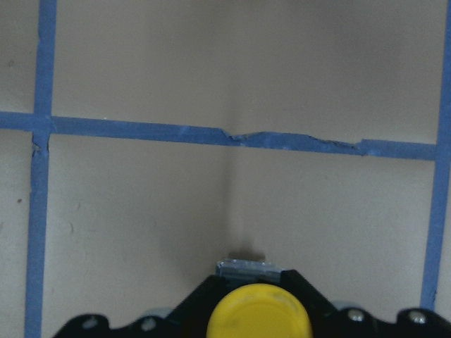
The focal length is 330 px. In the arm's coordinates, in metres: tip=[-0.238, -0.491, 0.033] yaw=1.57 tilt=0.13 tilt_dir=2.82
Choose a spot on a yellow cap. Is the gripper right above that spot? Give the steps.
Yellow cap: at (260, 315)
Going straight down, the gripper lands at: (251, 286)
Gap right in the image: about -0.001 m
Gap up in the image: about 0.003 m
Image right, in the arm's axes = (cos(yaw), sin(yaw)) = (cos(1.57), sin(1.57)) = (0.001, 1.000)
Image up, in the arm's axes = (-sin(yaw), cos(yaw)) = (-1.000, 0.001)
Move = gap right * image right + gap up * image up = -0.001 * (0.001, 1.000) + 0.003 * (-1.000, 0.001) = (-0.003, -0.001) m
Target = tip + move = (-0.238, -0.491) + (-0.003, -0.001) = (-0.241, -0.492) m
Distance to move = sqrt((-0.003)^2 + (-0.001)^2) = 0.003 m
Lined up (within 0.02 m)? 0.003 < 0.02, so yes
